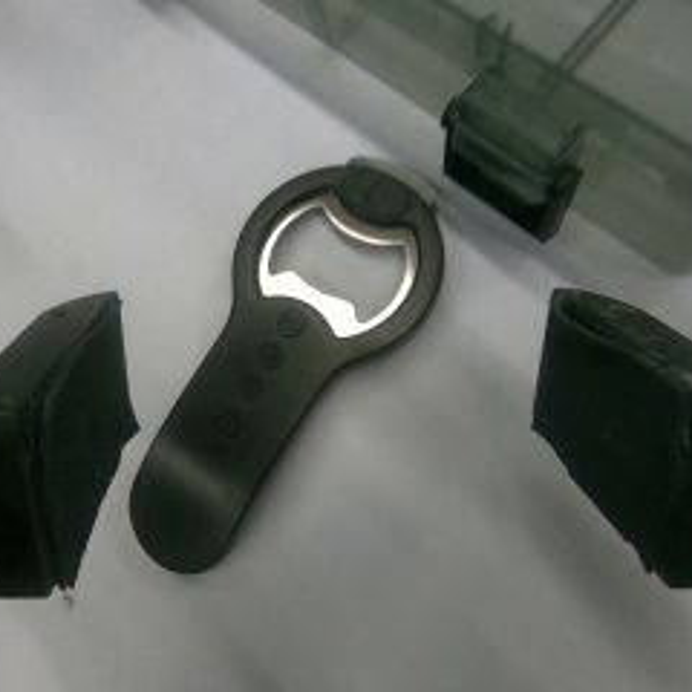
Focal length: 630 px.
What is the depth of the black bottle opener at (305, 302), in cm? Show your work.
Actual size ≈ 9.3 cm
Edges: (130, 512), (405, 185)
Size in pixels = √((405 - 130)² + (512 - 185)²) = 427 px
Distance from the camera = focal length · actual size / size in pixels = 630 · 9.3 / 427 = 13.7 cm
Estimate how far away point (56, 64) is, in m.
0.182
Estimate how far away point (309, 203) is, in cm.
14.5
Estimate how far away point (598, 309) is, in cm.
8.7
